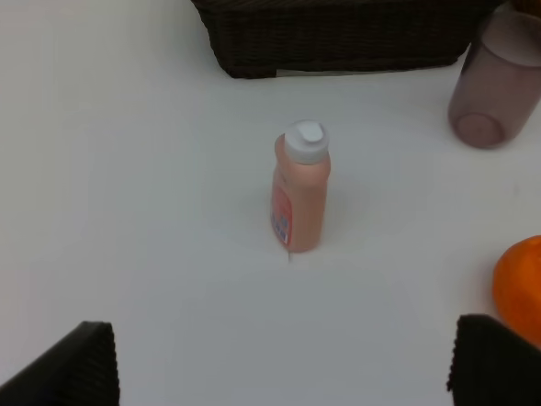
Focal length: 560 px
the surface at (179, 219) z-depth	0.44m
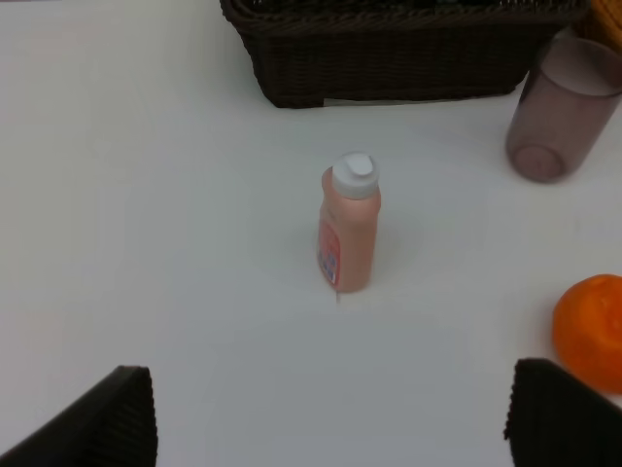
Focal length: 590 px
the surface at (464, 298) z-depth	0.42m
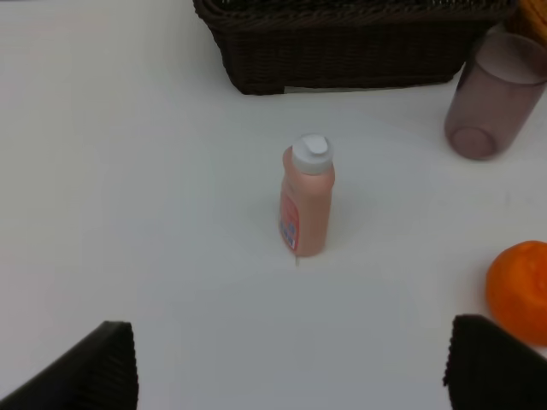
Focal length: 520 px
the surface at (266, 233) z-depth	0.44m
